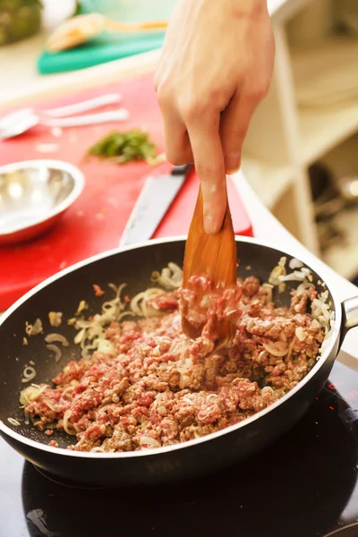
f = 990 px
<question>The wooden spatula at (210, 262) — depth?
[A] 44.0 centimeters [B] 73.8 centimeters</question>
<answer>B</answer>
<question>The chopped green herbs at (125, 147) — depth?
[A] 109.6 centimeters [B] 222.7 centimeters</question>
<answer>A</answer>
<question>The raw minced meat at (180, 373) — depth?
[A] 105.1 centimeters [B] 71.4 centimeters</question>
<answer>B</answer>
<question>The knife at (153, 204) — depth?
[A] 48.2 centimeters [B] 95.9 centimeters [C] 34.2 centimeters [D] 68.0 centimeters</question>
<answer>B</answer>
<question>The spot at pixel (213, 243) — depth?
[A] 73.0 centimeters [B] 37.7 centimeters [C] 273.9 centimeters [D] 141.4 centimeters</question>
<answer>A</answer>
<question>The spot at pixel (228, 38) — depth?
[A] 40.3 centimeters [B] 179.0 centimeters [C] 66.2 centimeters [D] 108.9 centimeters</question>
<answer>C</answer>
